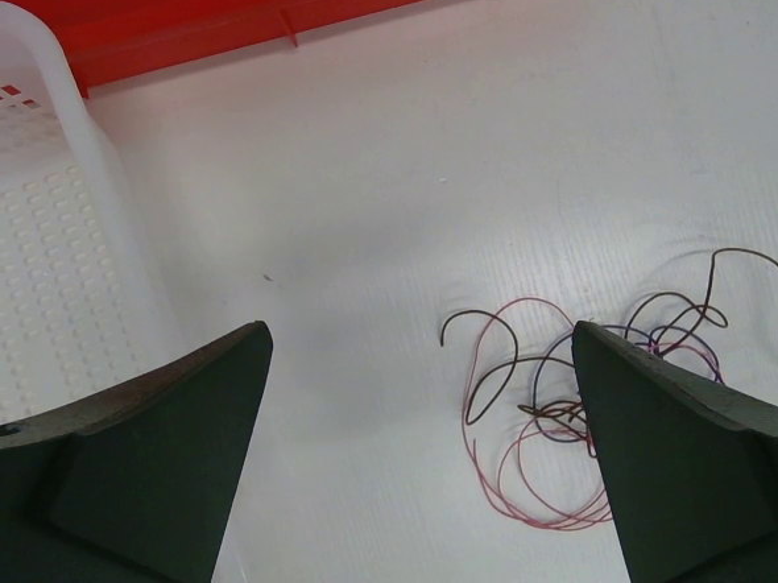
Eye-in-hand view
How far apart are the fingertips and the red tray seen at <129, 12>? about 24.9 cm
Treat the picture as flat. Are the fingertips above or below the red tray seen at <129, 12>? below
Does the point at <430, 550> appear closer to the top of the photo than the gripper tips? no
